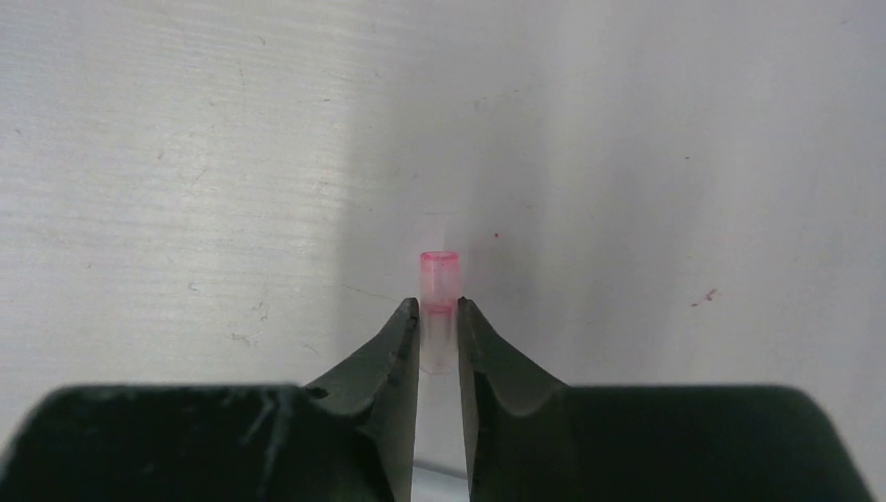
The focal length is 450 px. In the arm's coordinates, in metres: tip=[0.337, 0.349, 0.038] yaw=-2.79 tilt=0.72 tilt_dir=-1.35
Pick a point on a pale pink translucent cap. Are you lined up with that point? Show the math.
Pale pink translucent cap: at (441, 281)
Spot straight below the gripper: (436, 296)
Offset right in the picture ~ 0.002 m
Offset up in the picture ~ 0.006 m
Picture right, in the arm's axes = (cos(yaw), sin(yaw)) = (cos(-2.79), sin(-2.79)) = (-0.939, -0.344)
Picture up, in the arm's axes = (-sin(yaw), cos(yaw)) = (0.344, -0.939)
Move = offset right * picture right + offset up * picture up = 0.002 * (-0.939, -0.344) + 0.006 * (0.344, -0.939) = (0.000, -0.006) m
Goal = tip + move = (0.337, 0.349) + (0.000, -0.006) = (0.337, 0.343) m
Length of the move = sqrt(0.000**2 + (-0.006)**2) = 0.006 m
Lined up (within 0.02 m)? 0.006 < 0.02, so yes
